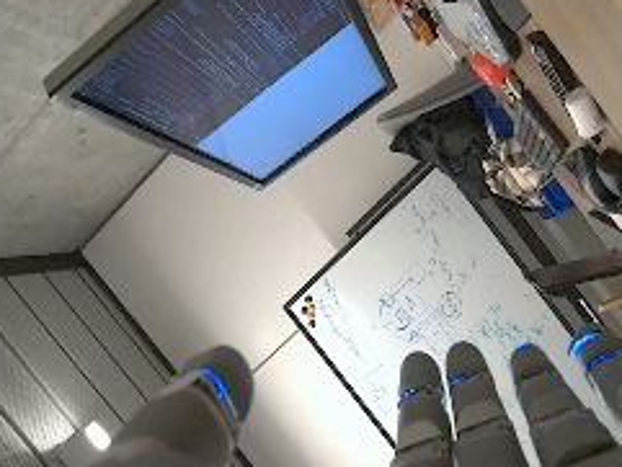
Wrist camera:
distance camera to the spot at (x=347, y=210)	2.355 metres
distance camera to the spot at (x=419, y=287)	2.043 metres
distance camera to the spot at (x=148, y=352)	2.533 metres
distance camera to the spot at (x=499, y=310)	1.967 metres
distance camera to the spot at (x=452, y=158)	1.744 metres
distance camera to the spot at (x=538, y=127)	0.994 metres
